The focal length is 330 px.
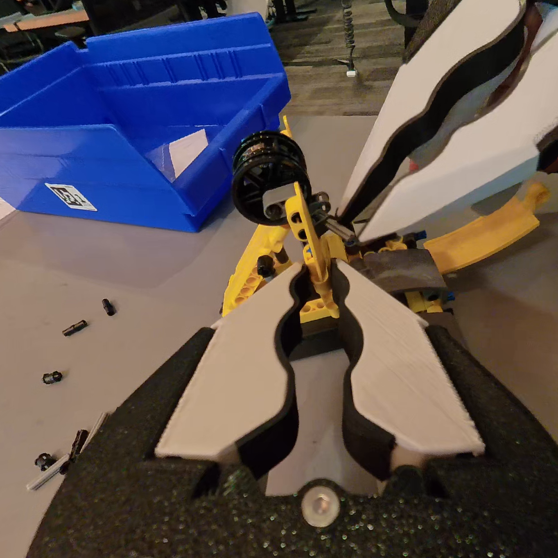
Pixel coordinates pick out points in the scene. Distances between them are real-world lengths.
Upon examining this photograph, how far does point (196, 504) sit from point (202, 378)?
3.1 cm

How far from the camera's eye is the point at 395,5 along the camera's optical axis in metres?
2.961

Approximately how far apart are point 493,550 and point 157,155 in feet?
1.453

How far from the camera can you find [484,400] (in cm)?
6.7

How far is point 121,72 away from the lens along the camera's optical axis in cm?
45.6

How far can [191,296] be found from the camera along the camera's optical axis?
0.261 metres

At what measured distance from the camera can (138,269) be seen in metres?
0.300

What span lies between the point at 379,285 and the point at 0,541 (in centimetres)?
23.1

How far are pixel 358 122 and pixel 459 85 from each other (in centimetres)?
26.1

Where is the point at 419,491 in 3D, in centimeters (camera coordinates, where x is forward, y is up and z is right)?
(5.2, -3.7, 2.5)

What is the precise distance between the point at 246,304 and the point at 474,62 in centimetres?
12.0

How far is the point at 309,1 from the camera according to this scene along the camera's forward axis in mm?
3817

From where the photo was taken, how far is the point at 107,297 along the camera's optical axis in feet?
0.943

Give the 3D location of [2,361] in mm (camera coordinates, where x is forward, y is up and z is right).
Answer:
(272, -63, -201)

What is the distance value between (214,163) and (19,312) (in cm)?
20.5

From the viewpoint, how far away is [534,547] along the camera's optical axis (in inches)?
1.71

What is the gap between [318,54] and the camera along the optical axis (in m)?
2.730

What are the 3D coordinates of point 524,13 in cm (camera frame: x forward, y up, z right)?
(10.7, 9.0, 8.4)
